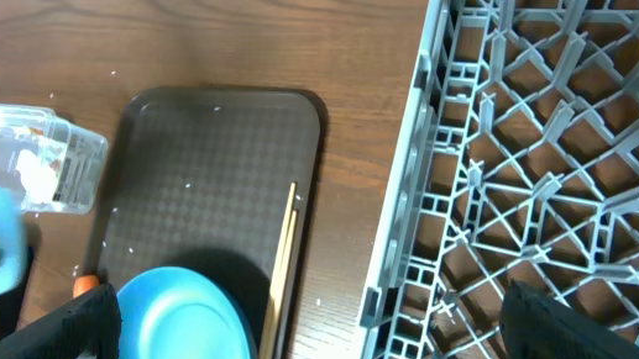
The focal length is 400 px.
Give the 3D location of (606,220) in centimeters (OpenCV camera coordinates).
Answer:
(23.4, 3.3, 32.9)

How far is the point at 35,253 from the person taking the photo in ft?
1.88

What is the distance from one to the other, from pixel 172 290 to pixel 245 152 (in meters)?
0.18

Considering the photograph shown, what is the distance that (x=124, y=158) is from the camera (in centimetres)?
54.3

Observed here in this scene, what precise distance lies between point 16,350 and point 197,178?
0.45 meters

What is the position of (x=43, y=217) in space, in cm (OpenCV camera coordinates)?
(-40.5, 5.6, 58.0)

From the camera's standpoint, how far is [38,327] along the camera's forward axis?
0.07m

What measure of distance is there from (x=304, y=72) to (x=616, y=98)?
307 mm

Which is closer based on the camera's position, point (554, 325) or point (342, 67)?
point (554, 325)

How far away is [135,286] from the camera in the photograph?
44.1 cm

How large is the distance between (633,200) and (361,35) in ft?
1.00

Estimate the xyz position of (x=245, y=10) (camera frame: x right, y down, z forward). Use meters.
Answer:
(-0.098, -0.224, 0.524)

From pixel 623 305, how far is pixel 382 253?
19.6 centimetres

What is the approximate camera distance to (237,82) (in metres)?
0.51

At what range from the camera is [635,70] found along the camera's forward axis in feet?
1.03

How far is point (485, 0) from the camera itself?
40.3 centimetres

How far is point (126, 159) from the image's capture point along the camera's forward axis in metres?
0.54

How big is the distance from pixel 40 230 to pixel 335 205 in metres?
0.46

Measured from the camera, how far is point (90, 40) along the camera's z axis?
62.5 centimetres

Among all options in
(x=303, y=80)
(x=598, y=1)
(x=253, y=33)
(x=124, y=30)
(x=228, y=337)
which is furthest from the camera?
(x=124, y=30)

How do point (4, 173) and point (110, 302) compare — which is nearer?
point (110, 302)

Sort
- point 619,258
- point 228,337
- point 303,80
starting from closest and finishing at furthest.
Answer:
1. point 619,258
2. point 228,337
3. point 303,80

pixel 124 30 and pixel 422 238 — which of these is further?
pixel 124 30
